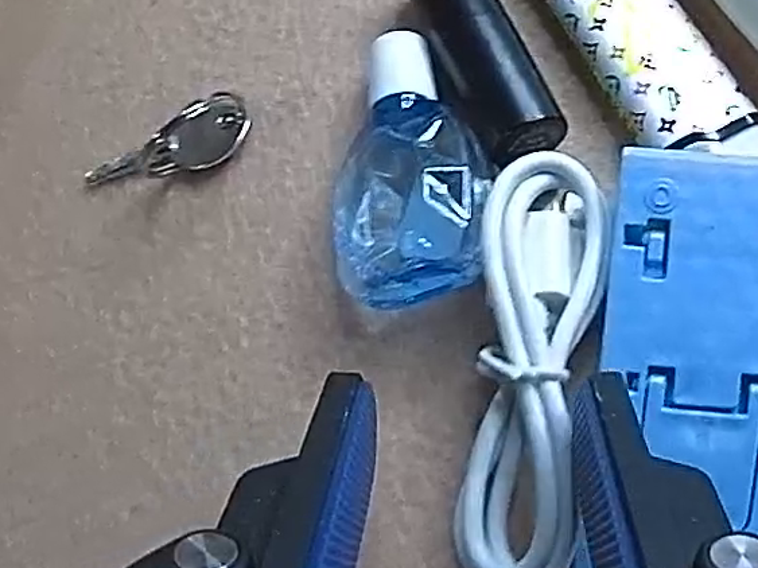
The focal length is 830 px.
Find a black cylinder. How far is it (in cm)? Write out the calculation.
Pixel: (485, 70)
Opposite edges: (436, 70), (514, 27)
Span in pixels = √((514 − 436)² + (70 − 27)²) = 89 px
Physical span ≈ 1.8 cm
Distance = focal length × physical span / span in pixels = 830 × 1.8 / 89 = 16.8 cm
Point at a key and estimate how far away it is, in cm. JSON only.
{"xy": [201, 137], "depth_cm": 17.8}
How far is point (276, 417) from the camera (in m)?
0.154
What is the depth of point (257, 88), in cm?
18.5
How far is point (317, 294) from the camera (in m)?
0.163
